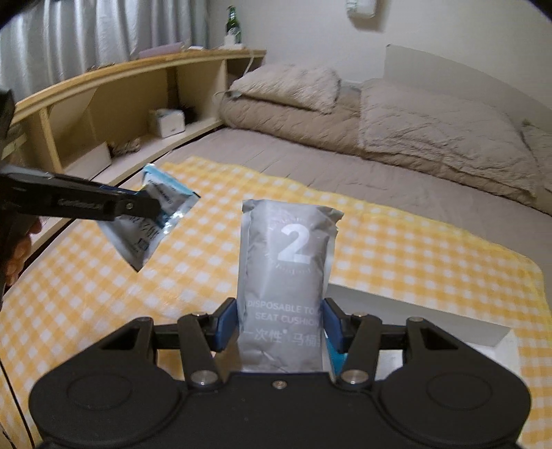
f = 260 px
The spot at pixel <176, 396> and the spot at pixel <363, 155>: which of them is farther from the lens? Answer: the spot at pixel <363, 155>
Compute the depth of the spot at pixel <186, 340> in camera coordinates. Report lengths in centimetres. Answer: 7.3 cm
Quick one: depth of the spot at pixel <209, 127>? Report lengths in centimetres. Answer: 85.4 cm
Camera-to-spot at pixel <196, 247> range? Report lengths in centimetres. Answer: 42.7 cm
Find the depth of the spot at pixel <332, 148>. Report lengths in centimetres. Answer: 78.3 cm
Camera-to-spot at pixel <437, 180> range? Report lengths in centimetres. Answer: 67.6 cm
